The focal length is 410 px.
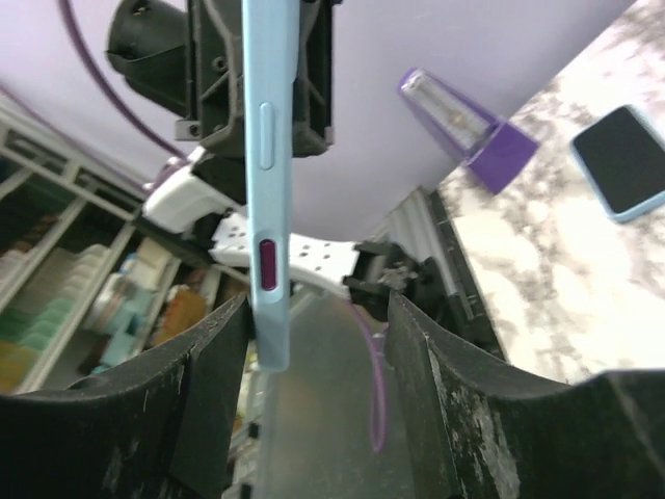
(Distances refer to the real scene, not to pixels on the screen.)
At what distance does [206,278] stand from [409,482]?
8.007 feet

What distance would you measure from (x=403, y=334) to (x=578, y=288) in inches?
14.90

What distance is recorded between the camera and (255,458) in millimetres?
772

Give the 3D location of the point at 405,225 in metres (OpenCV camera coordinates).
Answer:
(0.128, -0.049, 0.745)

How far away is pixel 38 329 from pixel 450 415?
7.559 feet

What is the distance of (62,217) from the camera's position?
2.267m

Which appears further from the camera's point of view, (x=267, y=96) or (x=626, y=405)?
(x=267, y=96)

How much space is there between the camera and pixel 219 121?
18.7 cm

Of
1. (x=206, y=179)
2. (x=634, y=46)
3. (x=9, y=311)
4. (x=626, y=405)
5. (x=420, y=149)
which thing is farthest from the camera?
(x=9, y=311)

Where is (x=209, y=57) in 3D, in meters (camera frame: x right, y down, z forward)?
(-0.057, -0.088, 0.183)

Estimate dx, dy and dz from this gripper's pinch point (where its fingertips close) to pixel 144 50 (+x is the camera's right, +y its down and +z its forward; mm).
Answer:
(-112, -145, 102)

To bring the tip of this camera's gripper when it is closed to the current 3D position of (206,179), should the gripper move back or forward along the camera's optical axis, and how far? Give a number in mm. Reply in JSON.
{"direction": "forward", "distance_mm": 210}

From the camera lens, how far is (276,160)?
11.0cm

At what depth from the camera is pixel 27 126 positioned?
64.5cm

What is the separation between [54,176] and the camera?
2261 mm

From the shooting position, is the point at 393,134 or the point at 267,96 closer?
the point at 267,96

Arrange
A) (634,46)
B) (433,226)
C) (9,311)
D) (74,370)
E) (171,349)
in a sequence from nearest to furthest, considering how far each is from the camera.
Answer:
(171,349) → (634,46) → (433,226) → (9,311) → (74,370)

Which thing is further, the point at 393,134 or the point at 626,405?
the point at 393,134

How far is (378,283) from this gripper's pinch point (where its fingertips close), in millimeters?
341

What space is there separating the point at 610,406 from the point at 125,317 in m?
2.369

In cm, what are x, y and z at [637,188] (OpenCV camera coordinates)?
(30.2, -6.3, 40.3)

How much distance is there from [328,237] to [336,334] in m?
0.204

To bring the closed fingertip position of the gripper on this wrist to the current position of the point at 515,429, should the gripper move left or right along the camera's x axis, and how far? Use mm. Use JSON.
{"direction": "right", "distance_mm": 27}

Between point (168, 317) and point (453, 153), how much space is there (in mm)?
2045

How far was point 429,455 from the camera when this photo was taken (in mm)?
86

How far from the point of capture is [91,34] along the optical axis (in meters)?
0.581

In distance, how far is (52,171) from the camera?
228.9 cm
